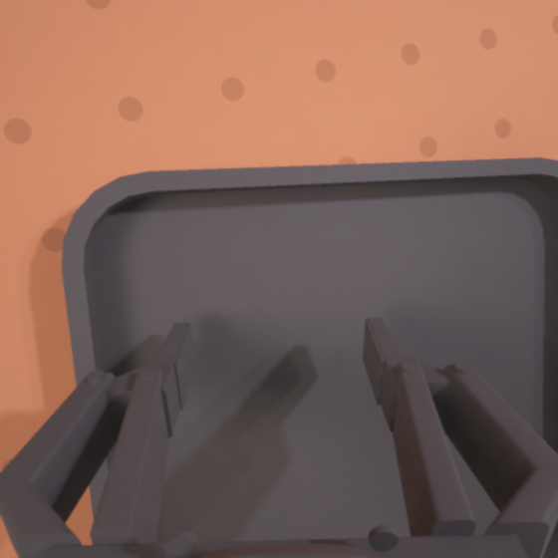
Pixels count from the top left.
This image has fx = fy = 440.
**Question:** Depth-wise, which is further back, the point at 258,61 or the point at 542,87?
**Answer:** The point at 542,87.

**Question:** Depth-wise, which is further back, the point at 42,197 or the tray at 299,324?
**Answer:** The tray at 299,324.

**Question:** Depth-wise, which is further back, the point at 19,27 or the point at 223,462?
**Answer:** The point at 223,462.

